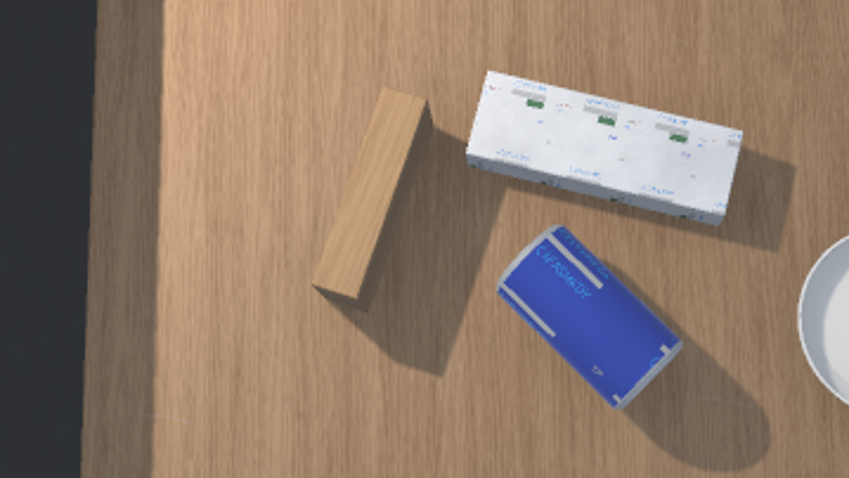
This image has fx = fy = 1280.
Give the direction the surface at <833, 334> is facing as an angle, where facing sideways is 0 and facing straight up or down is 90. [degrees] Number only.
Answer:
90
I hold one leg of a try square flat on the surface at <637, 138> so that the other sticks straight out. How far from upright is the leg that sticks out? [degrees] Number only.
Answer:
0
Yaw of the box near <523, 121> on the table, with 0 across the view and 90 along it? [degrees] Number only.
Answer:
15
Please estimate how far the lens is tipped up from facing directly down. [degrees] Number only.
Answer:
13
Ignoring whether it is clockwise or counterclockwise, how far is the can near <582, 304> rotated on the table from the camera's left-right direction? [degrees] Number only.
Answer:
46
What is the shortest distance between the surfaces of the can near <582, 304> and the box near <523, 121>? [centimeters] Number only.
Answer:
3.4
